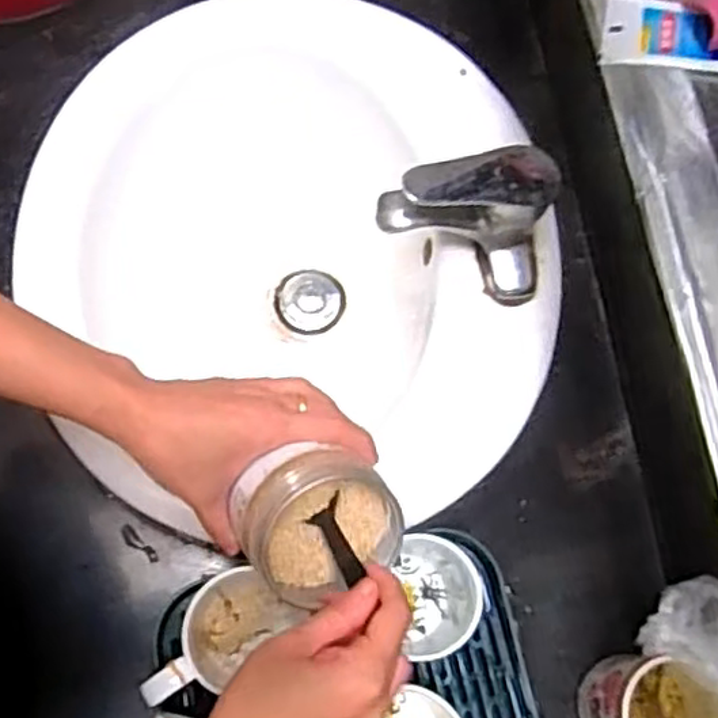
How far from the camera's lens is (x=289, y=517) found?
46.6 cm

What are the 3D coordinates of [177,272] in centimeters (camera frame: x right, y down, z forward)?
(-17.0, -8.0, 77.0)

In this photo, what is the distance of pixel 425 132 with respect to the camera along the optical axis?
76.6 cm

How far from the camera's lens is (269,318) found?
31.50 inches

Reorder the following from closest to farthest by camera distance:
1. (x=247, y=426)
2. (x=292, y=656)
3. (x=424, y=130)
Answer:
(x=292, y=656)
(x=247, y=426)
(x=424, y=130)

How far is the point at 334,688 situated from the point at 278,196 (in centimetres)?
51.8

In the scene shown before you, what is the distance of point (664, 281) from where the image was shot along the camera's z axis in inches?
23.94

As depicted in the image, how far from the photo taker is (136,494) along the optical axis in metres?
0.61

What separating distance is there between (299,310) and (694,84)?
38.4cm

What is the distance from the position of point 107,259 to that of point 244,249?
0.13 meters

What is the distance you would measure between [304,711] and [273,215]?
519 millimetres

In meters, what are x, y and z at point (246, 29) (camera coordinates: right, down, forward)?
(-0.101, -0.289, 0.738)

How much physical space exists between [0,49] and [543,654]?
661mm

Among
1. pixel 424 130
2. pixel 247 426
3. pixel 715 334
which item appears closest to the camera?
pixel 247 426

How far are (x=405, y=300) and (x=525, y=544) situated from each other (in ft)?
0.89

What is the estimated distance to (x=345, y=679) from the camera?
14.78 inches

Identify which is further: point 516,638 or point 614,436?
point 614,436

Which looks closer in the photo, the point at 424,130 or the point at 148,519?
the point at 148,519

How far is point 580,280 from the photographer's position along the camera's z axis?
711 mm

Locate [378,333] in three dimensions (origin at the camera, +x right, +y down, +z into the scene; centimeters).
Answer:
(1.6, -2.4, 81.0)

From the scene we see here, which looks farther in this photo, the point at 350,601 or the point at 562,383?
the point at 562,383

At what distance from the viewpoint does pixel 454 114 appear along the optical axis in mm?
755

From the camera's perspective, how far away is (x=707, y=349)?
595 millimetres
